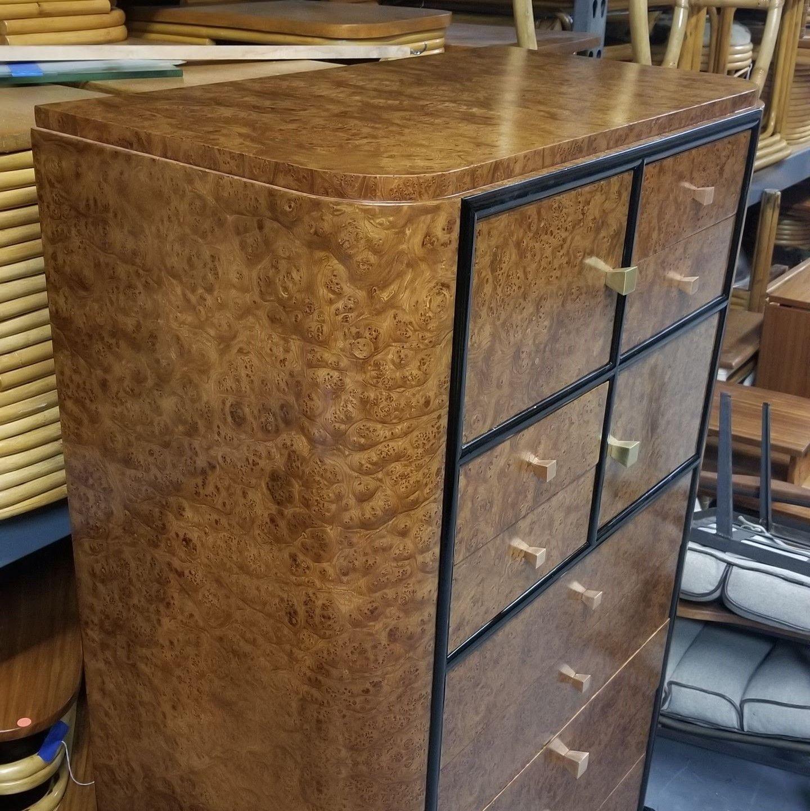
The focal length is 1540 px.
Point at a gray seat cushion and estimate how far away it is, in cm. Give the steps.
Position in the image: (714, 676)
Opposite edges: (683, 719), (747, 633)
Size in pixels = √((747 − 683)² + (719 − 633)²) = 107 px
True size ≈ 24.0 cm
Depth = focal length × true size ÷ size in pixels = 1540 × 24.0 ÷ 107 = 345.4 cm
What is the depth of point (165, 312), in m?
2.091
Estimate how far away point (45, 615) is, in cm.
272.7
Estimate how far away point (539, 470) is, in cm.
223.3
